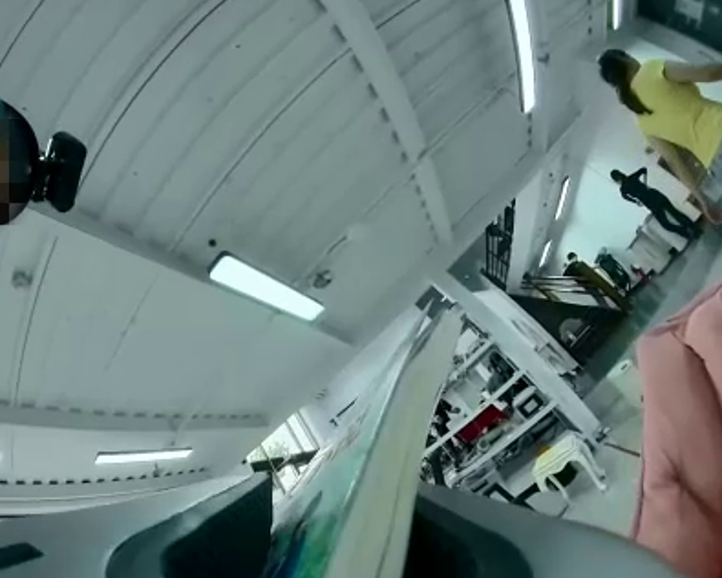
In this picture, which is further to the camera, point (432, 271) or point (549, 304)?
point (549, 304)

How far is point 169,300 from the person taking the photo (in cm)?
185.5

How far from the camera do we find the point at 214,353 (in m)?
2.47

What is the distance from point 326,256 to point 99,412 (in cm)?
284.2

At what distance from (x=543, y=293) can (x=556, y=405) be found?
3160mm

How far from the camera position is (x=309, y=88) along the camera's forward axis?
166.6 cm

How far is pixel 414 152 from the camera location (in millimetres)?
2457

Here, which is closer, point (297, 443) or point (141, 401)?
point (141, 401)

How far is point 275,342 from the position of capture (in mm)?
2948

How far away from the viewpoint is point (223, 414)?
3.17 m

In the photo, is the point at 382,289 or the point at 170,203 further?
the point at 382,289

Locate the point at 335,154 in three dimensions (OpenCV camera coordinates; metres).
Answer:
(-0.175, -1.043, 2.093)

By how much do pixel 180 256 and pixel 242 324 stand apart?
0.96m

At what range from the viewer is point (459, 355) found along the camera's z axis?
2944mm

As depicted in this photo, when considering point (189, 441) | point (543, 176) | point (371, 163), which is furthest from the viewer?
point (543, 176)

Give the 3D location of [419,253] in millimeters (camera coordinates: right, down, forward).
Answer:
(763, -471, 3673)

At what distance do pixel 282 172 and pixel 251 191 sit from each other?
260mm

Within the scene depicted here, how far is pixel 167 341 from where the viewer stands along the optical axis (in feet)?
6.67

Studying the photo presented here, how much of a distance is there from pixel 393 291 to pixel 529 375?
191.1 centimetres

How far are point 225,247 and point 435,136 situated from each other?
7.080 feet

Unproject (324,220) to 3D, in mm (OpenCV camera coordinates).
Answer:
(-308, -604, 2418)

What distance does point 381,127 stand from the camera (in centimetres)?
218.3

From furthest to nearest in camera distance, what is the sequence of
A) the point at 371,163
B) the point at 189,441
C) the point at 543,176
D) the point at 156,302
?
the point at 543,176 → the point at 189,441 → the point at 371,163 → the point at 156,302
